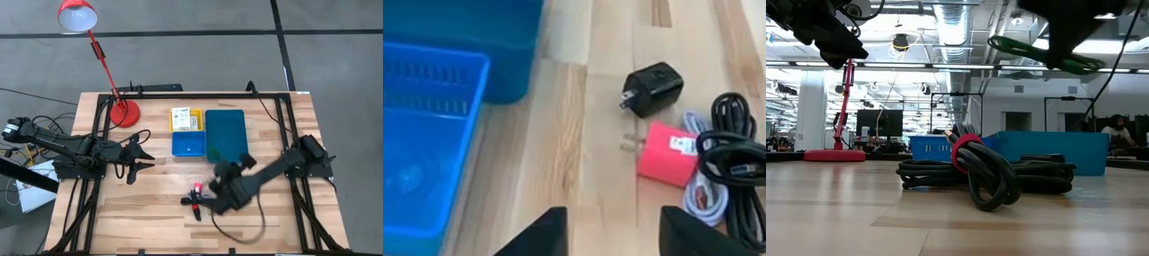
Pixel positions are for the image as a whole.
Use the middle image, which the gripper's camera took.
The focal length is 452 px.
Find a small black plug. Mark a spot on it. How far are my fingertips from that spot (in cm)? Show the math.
Where the fingertips would meet: pixel (619, 227), depth ≈ 11.0 cm
Small black plug: pixel (654, 87), depth ≈ 36.8 cm
Ahead = object depth − fingertip depth = 36.8 − 11.0 = 25.8 cm
Right of the fingertips ≈ 5.3 cm
Down from the fingertips ≈ -7.0 cm
Distance = √(ahead² + right² + down²) = √(25.8² + 5.3² + (-7.0)²) = 27.3 cm
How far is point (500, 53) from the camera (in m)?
0.330
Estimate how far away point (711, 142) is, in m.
0.304
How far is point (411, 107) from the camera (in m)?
0.357
